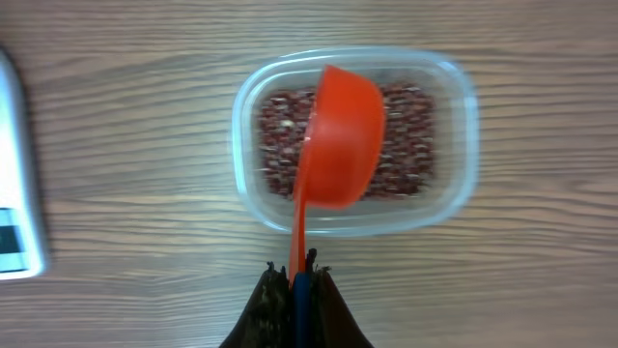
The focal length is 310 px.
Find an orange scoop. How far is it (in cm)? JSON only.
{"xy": [340, 155], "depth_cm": 14.2}
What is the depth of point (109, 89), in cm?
26.3
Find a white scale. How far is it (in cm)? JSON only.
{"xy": [22, 255], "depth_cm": 25.5}
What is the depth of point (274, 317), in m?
0.064
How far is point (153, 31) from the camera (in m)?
0.261
